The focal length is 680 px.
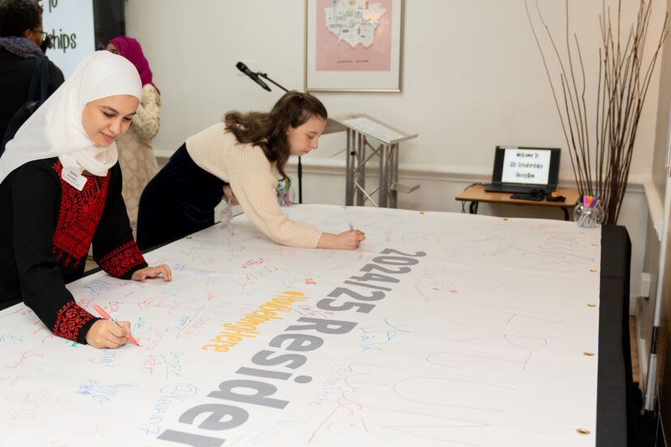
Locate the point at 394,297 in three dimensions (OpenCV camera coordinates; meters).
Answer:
(0.15, 0.19, 1.74)

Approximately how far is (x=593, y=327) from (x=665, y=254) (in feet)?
3.63

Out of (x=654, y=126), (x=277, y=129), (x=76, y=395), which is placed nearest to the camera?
(x=76, y=395)

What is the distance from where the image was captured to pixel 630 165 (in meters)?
3.67

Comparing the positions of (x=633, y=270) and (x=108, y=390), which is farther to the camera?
(x=633, y=270)

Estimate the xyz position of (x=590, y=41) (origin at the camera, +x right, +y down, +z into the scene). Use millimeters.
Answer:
(1380, -986, 3655)

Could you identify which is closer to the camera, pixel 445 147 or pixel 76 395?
pixel 76 395

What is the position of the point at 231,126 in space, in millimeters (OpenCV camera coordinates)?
(-356, -332, 2325)

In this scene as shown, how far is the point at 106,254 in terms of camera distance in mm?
1829

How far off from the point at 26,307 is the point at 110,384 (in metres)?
0.52

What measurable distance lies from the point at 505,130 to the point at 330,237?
199 cm

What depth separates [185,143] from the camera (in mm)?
2467

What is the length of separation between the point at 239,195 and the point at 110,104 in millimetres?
812

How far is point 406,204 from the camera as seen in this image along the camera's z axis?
4229 millimetres

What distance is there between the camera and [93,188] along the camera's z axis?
1.64m

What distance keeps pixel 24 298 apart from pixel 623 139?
3149 millimetres

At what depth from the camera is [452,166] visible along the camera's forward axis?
159 inches

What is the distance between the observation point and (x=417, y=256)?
85.5 inches

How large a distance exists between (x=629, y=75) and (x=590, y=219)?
1.36 m

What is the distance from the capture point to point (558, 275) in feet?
6.44

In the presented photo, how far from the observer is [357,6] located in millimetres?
4040

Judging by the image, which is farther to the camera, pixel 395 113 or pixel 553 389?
pixel 395 113

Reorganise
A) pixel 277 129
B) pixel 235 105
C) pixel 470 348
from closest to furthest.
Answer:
pixel 470 348
pixel 277 129
pixel 235 105
